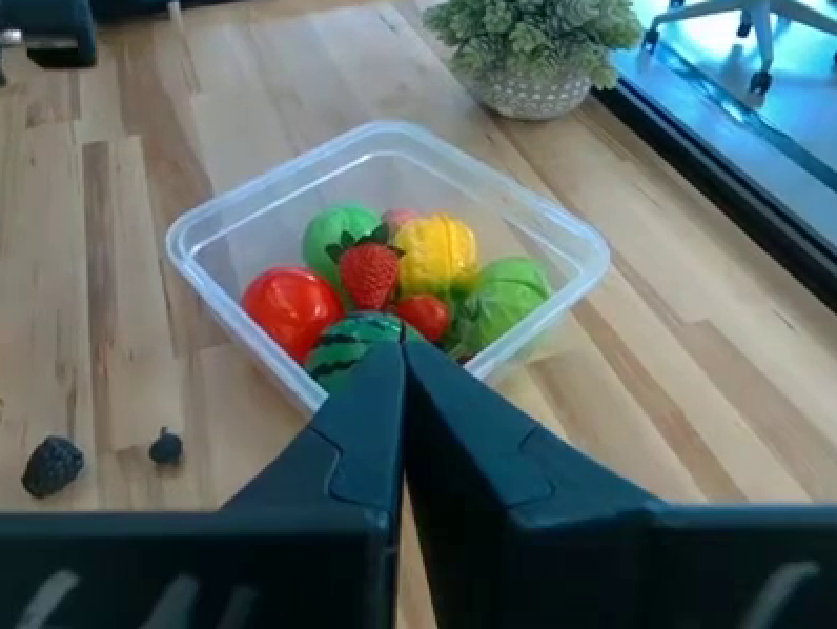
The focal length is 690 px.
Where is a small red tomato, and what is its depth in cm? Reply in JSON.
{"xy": [421, 310], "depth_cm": 34.5}
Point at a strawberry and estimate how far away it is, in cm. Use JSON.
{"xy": [364, 257], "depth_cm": 36.0}
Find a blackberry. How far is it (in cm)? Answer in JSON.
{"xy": [57, 459], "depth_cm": 31.7}
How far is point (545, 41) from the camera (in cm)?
45.8
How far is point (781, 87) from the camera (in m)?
2.411
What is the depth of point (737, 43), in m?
2.656
